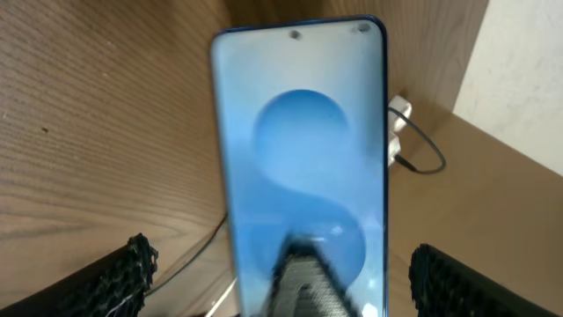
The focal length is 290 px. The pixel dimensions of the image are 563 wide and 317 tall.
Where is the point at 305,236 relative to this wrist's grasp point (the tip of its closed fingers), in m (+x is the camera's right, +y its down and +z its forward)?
(0.011, 0.001, 0.034)

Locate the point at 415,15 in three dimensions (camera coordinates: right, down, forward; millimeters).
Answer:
(156, -169, 334)

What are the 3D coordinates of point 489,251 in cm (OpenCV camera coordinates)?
(50.3, 22.6, 69.2)

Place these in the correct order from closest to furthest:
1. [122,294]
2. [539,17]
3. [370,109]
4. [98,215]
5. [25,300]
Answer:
[25,300], [122,294], [370,109], [98,215], [539,17]

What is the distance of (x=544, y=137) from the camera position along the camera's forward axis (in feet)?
2.040

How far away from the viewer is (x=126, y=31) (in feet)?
0.487

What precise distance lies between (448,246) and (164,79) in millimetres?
790

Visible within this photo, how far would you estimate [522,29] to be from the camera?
457mm

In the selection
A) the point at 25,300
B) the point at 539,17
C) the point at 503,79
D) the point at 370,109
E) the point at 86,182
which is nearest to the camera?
the point at 25,300

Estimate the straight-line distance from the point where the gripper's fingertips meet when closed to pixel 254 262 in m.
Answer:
0.046

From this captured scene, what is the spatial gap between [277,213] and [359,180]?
39 millimetres

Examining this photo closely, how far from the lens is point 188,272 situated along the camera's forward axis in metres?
0.390

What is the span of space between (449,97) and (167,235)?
28.03 inches

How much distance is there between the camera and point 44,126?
0.153m

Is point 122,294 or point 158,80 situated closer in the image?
point 122,294

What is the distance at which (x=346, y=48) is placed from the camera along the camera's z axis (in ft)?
0.363

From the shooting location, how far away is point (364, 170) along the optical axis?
0.120 m

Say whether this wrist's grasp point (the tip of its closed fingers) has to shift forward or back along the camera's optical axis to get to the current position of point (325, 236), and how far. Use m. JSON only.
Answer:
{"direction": "forward", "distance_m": 0.032}

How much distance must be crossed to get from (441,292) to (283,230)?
67mm

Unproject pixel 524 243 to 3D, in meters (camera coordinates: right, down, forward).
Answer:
(0.570, 0.200, 0.669)

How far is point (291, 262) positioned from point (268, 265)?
0.041 feet

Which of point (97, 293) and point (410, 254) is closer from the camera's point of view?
point (97, 293)

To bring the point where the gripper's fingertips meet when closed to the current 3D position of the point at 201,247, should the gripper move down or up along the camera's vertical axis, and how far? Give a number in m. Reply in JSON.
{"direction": "down", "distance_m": 0.081}

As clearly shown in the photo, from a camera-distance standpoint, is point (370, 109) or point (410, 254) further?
point (410, 254)

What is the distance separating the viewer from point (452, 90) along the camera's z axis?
67.3cm

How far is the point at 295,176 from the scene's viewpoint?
0.403ft

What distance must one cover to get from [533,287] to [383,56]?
2.663 feet
